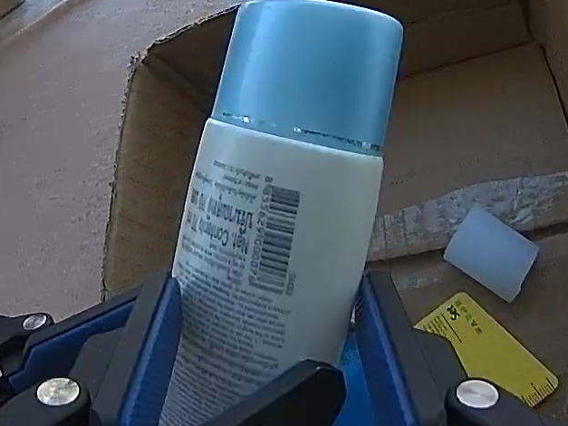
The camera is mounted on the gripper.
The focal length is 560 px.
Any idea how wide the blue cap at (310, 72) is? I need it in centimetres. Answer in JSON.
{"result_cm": 4}
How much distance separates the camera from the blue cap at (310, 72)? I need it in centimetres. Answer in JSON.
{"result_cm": 11}
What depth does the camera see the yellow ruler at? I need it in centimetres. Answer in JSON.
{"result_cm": 17}
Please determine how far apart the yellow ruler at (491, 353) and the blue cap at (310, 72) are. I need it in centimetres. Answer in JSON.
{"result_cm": 12}
